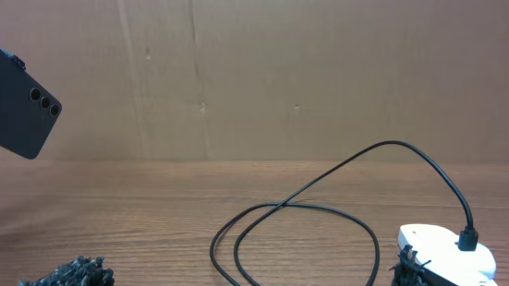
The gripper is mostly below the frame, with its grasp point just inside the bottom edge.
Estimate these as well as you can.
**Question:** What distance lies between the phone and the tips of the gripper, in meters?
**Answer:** 0.321 m

